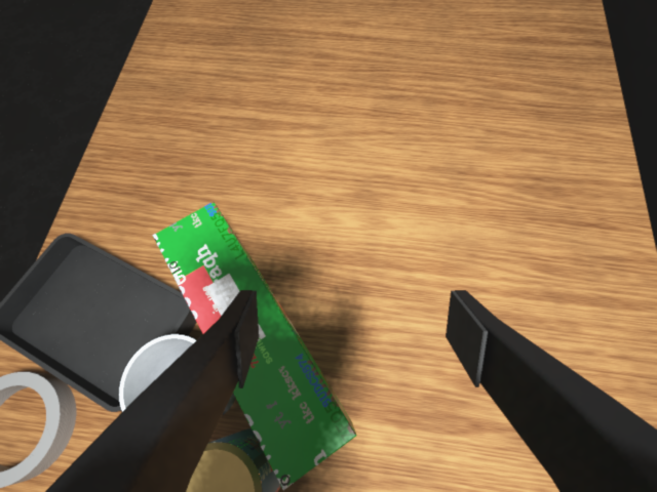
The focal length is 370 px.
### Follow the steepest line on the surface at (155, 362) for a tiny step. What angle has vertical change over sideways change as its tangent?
About 89 degrees.

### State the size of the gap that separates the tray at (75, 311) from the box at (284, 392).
About 0.019 m.

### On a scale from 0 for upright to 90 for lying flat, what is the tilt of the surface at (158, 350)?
About 1 degree.

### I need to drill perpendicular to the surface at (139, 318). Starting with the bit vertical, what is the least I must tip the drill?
About 0 degrees.

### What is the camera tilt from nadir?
About 22 degrees.

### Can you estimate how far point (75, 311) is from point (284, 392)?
About 0.301 m.

